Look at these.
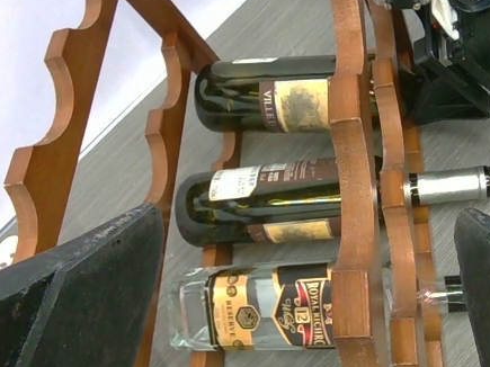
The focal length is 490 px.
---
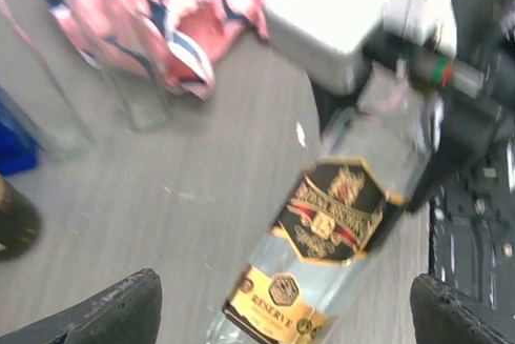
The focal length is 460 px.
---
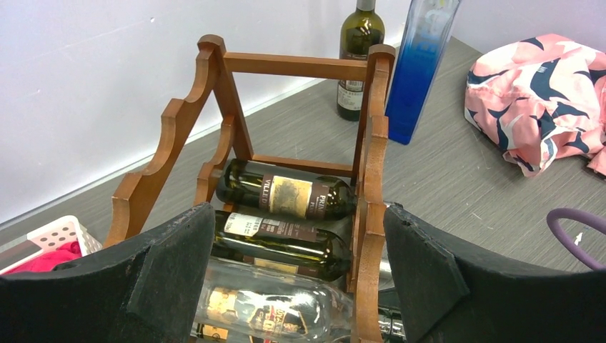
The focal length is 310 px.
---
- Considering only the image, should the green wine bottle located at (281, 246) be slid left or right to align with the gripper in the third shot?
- Right.
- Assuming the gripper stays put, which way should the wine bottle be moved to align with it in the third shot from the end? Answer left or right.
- Right.
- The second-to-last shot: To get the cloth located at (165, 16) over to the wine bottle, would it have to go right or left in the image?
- Right.
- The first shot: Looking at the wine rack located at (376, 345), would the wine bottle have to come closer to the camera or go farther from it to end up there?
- Closer.
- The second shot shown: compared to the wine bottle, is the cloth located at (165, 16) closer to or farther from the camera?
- Farther.
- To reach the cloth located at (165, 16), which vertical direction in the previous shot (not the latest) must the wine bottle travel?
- Up.
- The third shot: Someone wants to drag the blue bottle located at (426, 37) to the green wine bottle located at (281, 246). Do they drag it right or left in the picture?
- Left.
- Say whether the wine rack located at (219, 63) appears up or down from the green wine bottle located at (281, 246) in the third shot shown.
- Up.
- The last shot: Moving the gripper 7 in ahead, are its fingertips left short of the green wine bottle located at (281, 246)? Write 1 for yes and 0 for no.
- 0
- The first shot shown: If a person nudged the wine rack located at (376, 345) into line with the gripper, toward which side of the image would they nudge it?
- Left.
